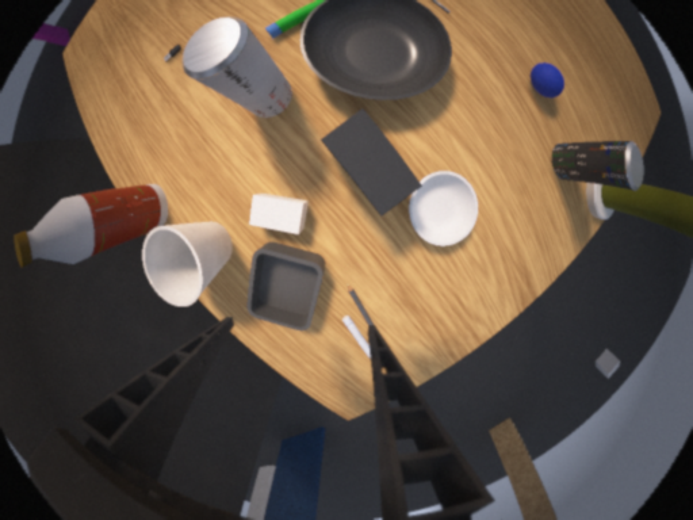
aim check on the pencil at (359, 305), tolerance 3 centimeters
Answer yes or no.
no
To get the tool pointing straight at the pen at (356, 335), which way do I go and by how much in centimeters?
right 4.0, down 10.8
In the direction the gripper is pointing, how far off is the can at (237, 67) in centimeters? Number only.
2.8
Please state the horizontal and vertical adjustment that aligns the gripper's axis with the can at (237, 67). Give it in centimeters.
left 4.3, up 16.4
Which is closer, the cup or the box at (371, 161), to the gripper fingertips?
box
